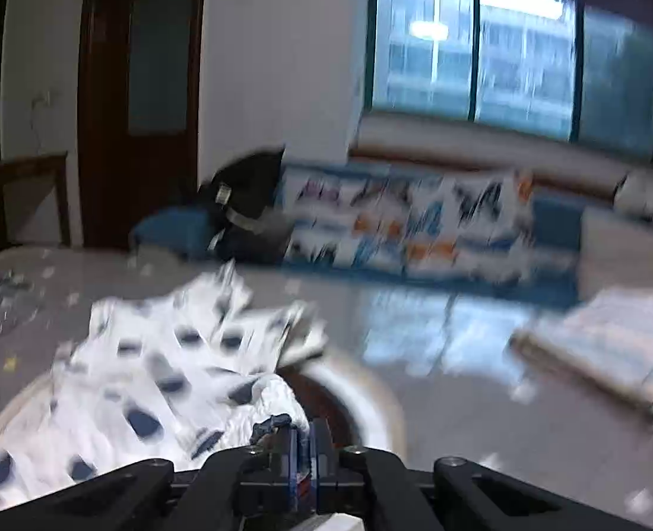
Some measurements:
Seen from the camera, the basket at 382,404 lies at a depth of 35cm.
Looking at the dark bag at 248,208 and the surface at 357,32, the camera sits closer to the dark bag at 248,208.
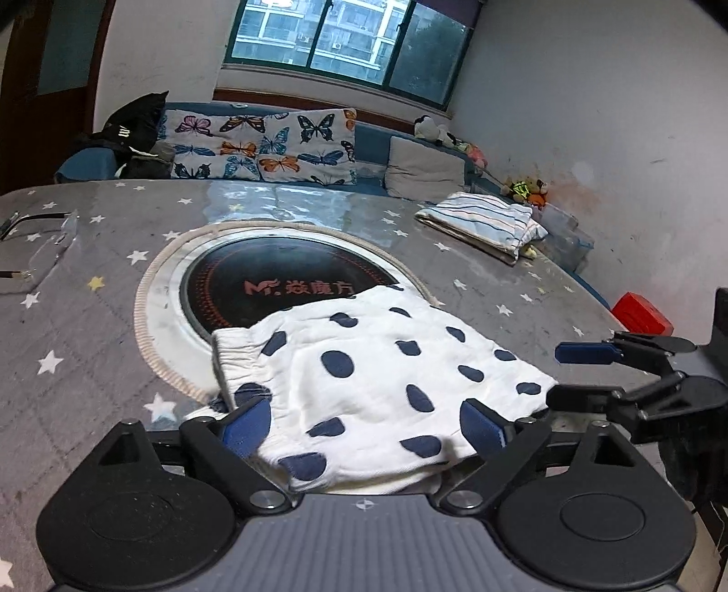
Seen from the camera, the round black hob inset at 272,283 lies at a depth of 33cm.
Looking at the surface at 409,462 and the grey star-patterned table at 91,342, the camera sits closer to the surface at 409,462.
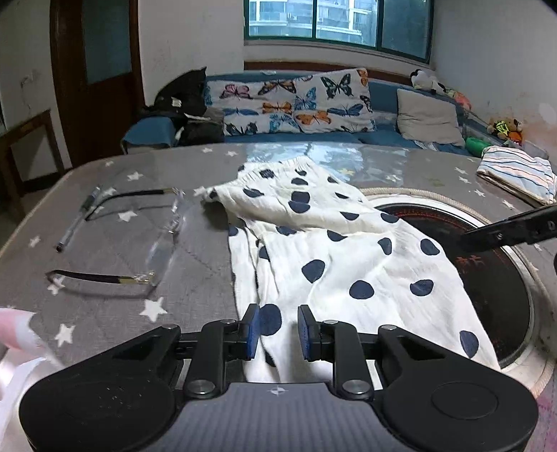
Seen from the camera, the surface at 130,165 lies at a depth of 41cm.
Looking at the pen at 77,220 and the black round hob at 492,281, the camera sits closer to the black round hob.
